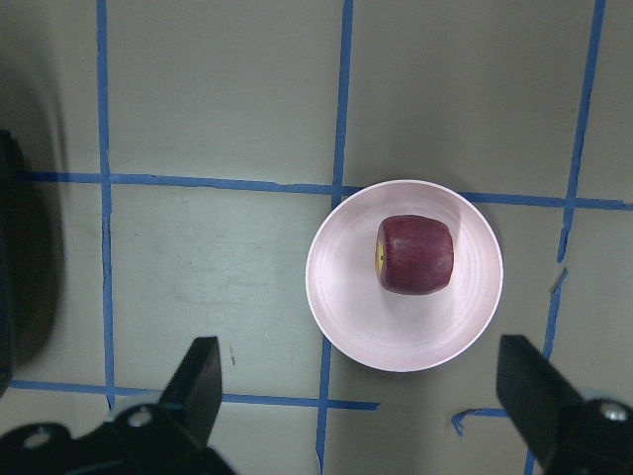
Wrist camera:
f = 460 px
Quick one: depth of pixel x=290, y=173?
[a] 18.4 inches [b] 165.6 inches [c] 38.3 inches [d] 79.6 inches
[a]
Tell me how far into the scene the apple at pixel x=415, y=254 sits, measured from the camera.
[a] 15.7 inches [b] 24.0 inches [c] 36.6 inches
[a]
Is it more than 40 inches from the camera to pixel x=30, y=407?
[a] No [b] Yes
[a]
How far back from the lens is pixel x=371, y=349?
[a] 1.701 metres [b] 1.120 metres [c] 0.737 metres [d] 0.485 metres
[d]
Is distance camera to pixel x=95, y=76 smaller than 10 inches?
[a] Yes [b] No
[b]
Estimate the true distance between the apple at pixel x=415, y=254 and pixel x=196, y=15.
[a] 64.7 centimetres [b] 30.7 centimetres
[b]
